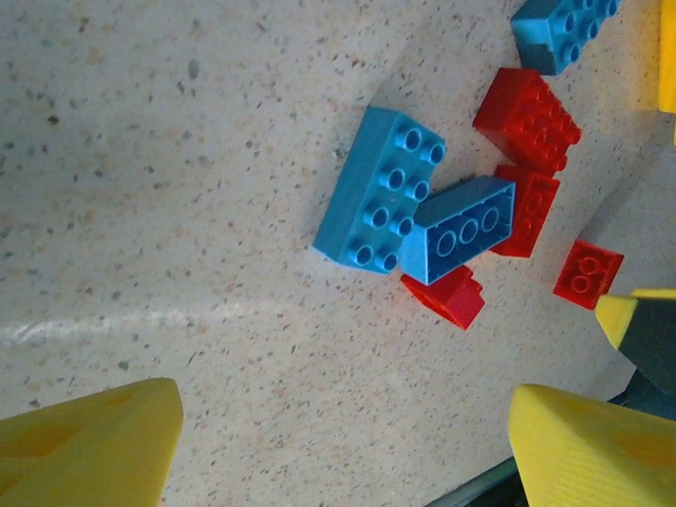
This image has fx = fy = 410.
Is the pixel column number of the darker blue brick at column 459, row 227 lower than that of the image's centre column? No
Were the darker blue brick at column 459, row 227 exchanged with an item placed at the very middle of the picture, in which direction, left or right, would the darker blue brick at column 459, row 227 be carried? Left
